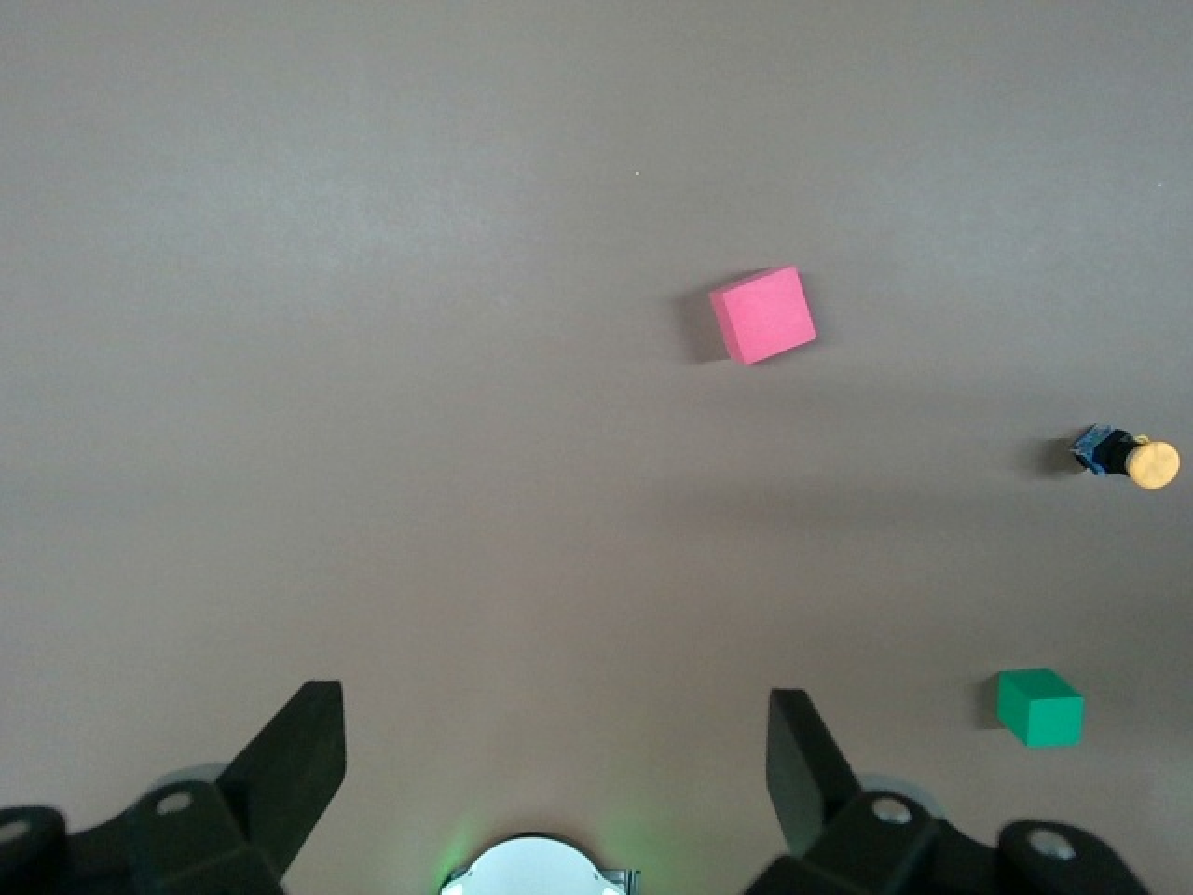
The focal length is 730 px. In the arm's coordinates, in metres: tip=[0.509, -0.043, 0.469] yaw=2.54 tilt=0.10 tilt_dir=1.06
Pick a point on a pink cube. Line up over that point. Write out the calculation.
Pink cube: at (765, 316)
Spot straight below the gripper: (585, 425)
Offset right in the picture ~ 0.141 m
Offset up in the picture ~ 0.092 m
Picture right, in the arm's axes = (cos(yaw), sin(yaw)) = (cos(2.54), sin(2.54)) = (-0.824, 0.566)
Picture up, in the arm's axes = (-sin(yaw), cos(yaw)) = (-0.566, -0.824)
Move = offset right * picture right + offset up * picture up = 0.141 * (-0.824, 0.566) + 0.092 * (-0.566, -0.824) = (-0.168, 0.004) m
New position = tip + move = (0.509, -0.043) + (-0.168, 0.004) = (0.341, -0.039) m
Distance to move = sqrt((-0.168)**2 + 0.004**2) = 0.168 m
Lined up to begin with (within 0.02 m)? 0.168 >= 0.02, so no
